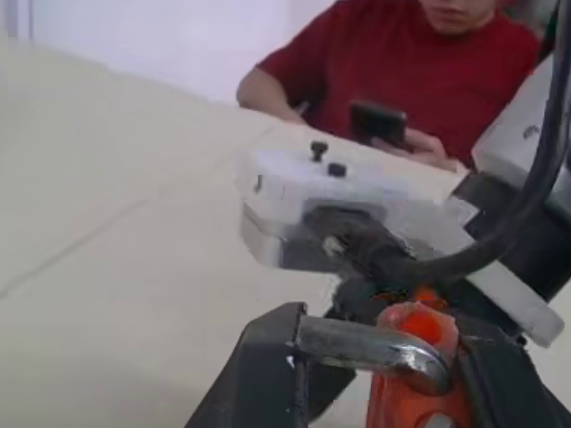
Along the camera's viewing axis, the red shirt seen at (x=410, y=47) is 105 cm out.
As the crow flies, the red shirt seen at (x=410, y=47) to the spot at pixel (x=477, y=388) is 104 cm.
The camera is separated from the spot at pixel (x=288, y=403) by 7 cm.
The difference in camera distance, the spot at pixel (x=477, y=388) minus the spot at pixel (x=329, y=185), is -12 cm.
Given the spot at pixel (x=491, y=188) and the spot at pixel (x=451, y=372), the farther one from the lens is the spot at pixel (x=491, y=188).
